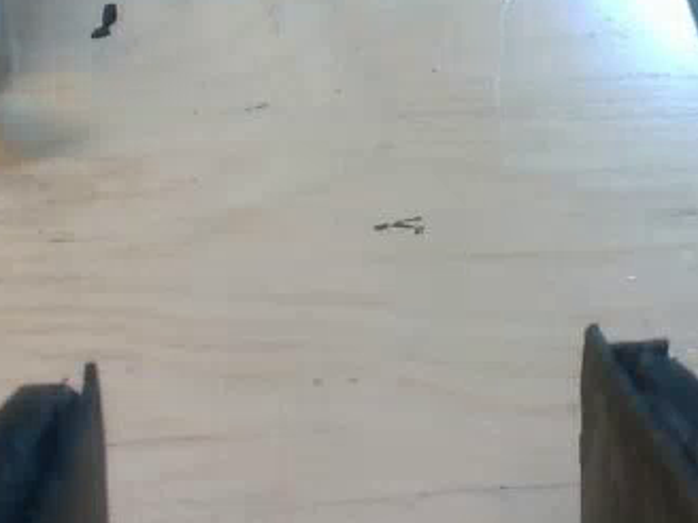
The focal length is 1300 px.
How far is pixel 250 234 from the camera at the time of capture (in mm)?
320

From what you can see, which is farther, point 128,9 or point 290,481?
point 128,9

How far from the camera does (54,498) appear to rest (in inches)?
4.14

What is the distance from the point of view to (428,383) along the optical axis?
30.0 centimetres

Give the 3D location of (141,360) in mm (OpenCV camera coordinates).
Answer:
(-48, 23, 302)

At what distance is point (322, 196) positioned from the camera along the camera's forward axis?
32.6 cm

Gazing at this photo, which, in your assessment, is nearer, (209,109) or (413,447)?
(413,447)

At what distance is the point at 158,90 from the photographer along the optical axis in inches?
13.52

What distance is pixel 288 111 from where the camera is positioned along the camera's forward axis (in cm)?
34.0

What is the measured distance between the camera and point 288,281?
1.027 feet

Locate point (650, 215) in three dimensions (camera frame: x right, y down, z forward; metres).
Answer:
(0.074, -0.011, 0.323)

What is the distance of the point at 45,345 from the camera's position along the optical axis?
0.995 ft

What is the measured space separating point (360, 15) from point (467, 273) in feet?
0.28

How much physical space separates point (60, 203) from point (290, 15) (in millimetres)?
84

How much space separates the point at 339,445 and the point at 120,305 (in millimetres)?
63

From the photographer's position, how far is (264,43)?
35.2 cm

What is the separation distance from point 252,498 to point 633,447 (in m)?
0.18

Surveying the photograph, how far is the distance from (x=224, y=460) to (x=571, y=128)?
125mm

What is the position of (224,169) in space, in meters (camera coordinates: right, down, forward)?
(-0.032, -0.024, 0.330)

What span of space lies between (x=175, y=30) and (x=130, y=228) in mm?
65
